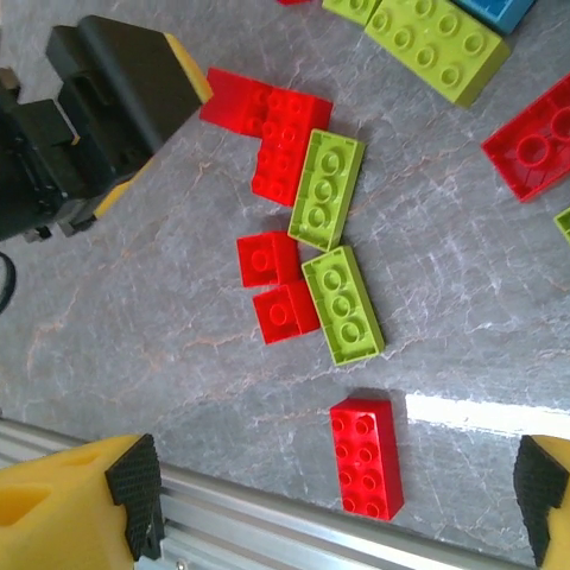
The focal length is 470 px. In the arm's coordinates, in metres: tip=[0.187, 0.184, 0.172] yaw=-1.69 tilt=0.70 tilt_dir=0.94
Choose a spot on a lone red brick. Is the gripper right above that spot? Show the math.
Lone red brick: at (365, 457)
Spot straight below the gripper: (531, 319)
Error right in the image ≈ -0.080 m
Error up in the image ≈ -0.087 m
Image right, in the arm's axes = (cos(yaw), sin(yaw)) = (cos(-1.69), sin(-1.69)) = (-0.119, -0.993)
Image up, in the arm's axes = (-sin(yaw), cos(yaw)) = (0.993, -0.119)
Move = error right × image right + error up × image up = -0.080 × (-0.119, -0.993) + (-0.087) × (0.993, -0.119) = (-0.077, 0.090) m
Goal = tip + move = (0.187, 0.184) + (-0.077, 0.090) = (0.110, 0.274) m
Length of the move = √((-0.077)² + 0.090²) = 0.118 m
Lined up (within 0.02 m)? 0.118 ≥ 0.02, so no
